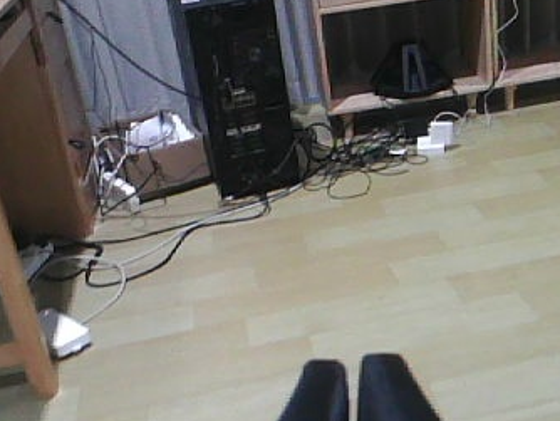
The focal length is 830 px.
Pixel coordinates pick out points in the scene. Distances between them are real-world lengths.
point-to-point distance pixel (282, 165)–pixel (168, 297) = 0.64 m.
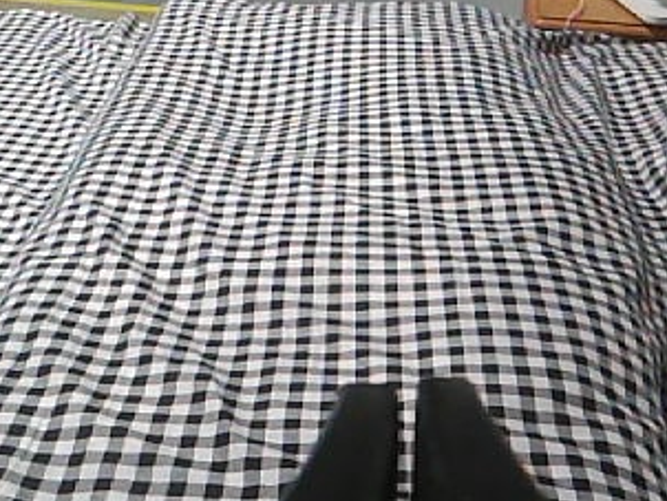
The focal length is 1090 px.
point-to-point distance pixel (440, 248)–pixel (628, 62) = 0.64 m.
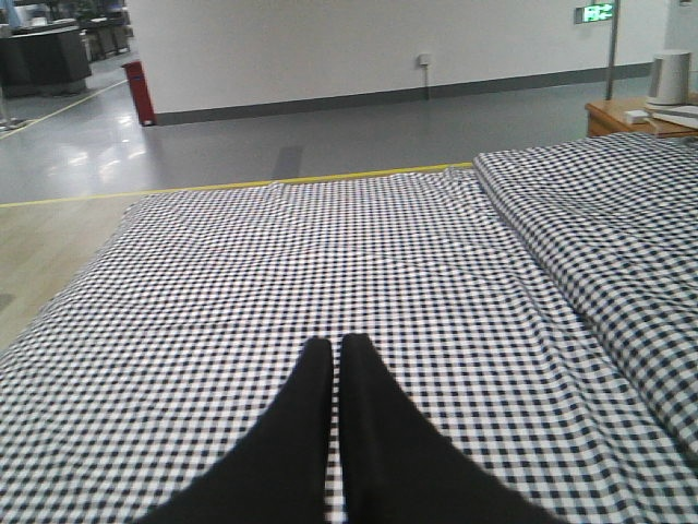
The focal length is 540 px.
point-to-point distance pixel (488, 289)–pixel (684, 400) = 0.38 m.
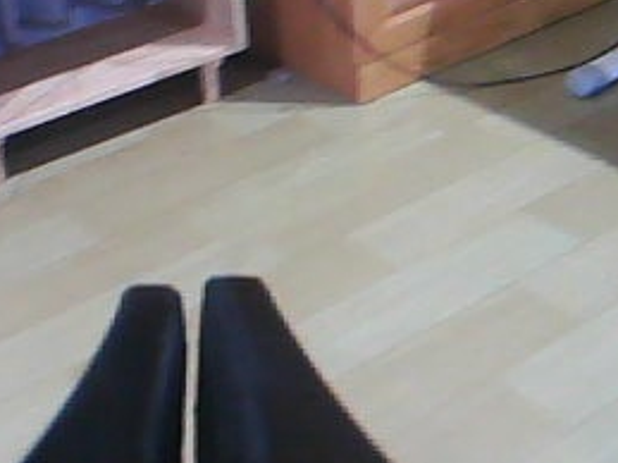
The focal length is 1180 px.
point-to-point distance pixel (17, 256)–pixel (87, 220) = 0.13 m.
